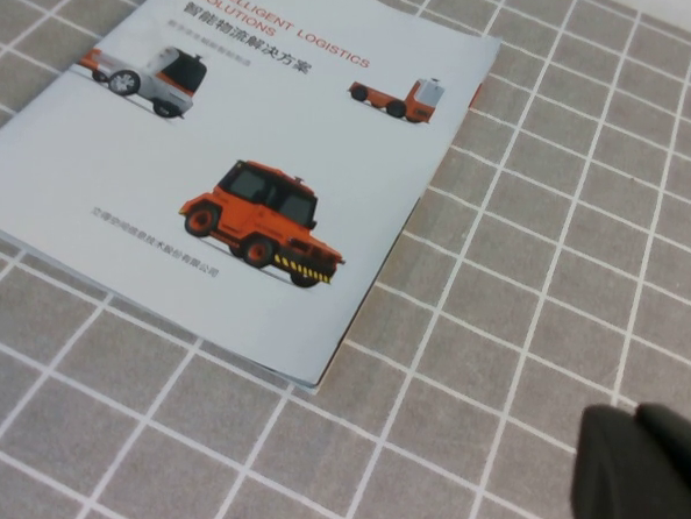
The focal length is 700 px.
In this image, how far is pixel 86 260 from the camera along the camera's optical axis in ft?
1.122

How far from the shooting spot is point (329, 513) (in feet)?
0.978

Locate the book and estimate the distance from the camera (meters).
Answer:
[236,171], 0.391 meters

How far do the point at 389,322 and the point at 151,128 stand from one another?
0.564 feet

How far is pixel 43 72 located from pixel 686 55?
453 millimetres

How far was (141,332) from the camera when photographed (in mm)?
328

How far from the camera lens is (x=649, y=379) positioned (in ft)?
1.200

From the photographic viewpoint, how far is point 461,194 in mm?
415

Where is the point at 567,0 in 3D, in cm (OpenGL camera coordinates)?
(17.0, 19.9, -54.9)

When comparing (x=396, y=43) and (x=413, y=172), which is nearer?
(x=413, y=172)

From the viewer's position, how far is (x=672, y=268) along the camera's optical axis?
41.4 cm

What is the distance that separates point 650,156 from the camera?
0.468 metres

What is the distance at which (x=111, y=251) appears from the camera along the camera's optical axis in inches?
13.66

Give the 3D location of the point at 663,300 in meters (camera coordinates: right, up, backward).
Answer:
(0.179, -0.023, -0.399)

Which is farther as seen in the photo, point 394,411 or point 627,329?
point 627,329

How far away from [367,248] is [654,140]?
232mm

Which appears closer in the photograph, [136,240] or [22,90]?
[136,240]

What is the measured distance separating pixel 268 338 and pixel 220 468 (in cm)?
6.5
